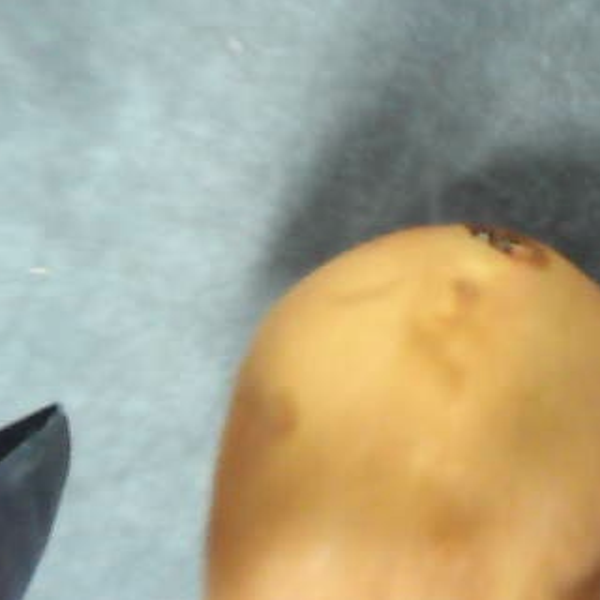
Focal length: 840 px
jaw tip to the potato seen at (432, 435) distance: 3.2 cm.
